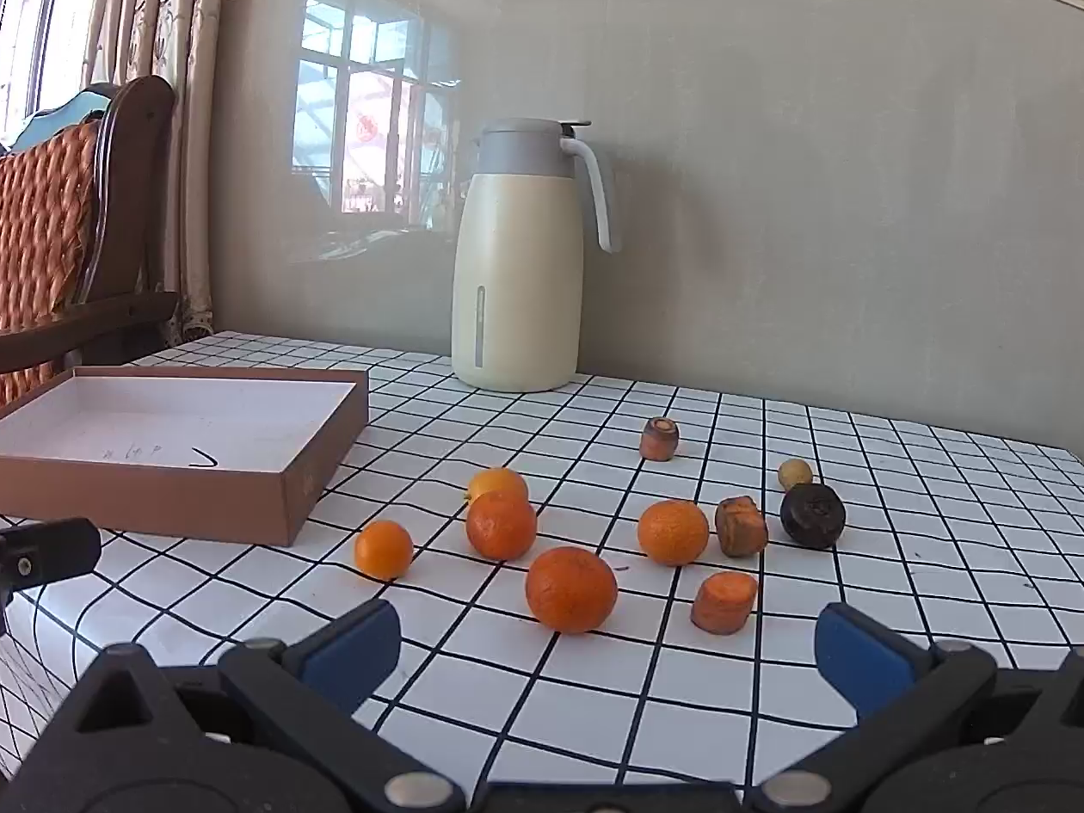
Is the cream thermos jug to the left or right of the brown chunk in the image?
Left.
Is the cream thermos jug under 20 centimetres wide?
Yep.
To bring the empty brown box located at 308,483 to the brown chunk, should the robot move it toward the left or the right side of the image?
Right.
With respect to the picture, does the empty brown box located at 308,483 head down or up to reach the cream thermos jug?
Up.
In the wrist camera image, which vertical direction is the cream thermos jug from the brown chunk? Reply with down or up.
Up.
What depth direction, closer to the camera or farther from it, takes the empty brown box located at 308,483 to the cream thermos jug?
Farther.
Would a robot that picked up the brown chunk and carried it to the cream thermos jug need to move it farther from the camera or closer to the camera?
Farther.
